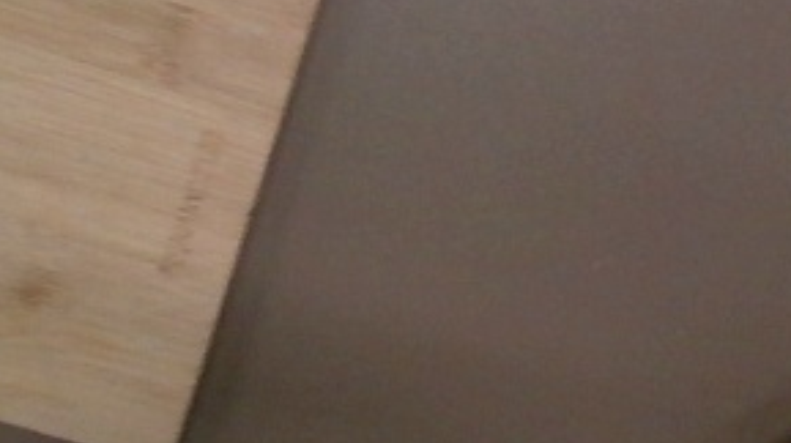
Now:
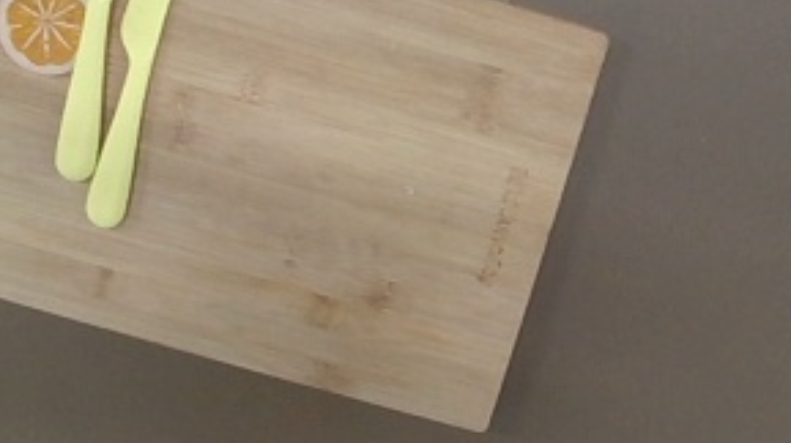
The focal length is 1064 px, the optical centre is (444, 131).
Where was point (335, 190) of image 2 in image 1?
out of view
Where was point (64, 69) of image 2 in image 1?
out of view
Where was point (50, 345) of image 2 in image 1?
out of view
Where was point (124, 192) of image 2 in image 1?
out of view
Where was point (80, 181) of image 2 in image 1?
out of view
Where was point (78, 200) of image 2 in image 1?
out of view
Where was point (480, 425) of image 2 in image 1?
out of view
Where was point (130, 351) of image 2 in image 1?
out of view
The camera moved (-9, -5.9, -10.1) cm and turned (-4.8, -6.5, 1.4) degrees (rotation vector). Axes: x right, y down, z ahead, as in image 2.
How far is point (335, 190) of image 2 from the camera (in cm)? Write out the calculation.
In image 1: out of view, so can't triangulate
Depth by eye ≈ 58.5 cm
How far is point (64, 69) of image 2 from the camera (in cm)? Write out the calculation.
In image 1: out of view, so can't triangulate
Depth by eye ≈ 57.2 cm
